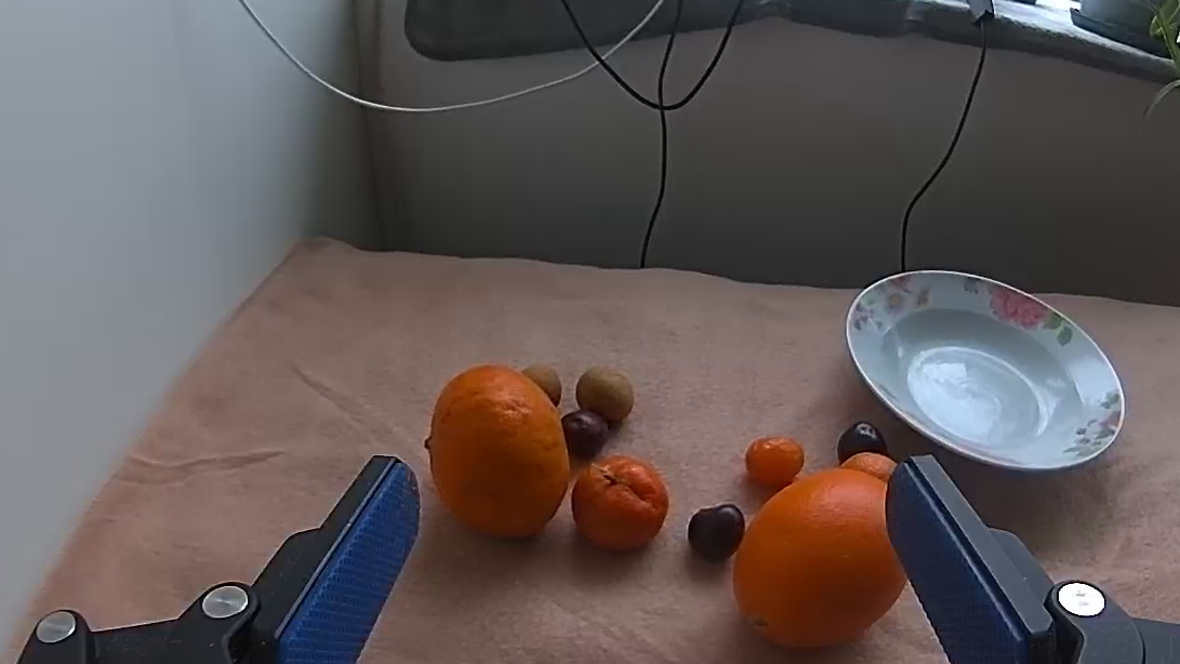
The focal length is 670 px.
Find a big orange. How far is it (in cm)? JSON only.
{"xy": [500, 459], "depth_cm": 24.1}
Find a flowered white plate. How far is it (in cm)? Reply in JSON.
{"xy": [968, 361], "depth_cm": 38.0}
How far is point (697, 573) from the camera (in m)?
0.261
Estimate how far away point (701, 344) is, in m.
0.391
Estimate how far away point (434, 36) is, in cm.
50.3
